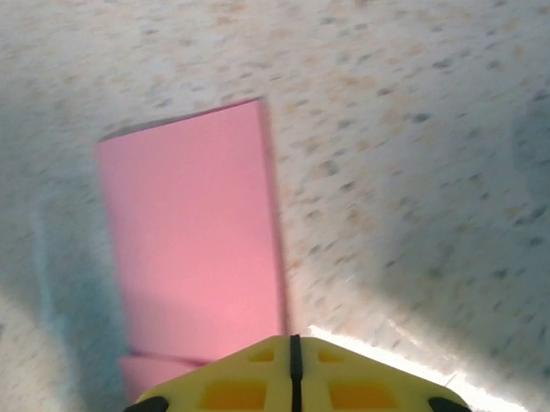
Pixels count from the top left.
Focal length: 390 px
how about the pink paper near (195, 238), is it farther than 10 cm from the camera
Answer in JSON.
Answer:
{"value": true}
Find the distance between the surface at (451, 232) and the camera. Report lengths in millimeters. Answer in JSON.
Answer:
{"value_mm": 93}
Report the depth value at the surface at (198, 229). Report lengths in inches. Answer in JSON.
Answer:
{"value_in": 6}
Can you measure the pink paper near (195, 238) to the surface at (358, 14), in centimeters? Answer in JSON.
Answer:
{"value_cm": 9}
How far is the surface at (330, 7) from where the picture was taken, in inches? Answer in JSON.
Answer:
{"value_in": 4}
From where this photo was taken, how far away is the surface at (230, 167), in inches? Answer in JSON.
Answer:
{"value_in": 5}
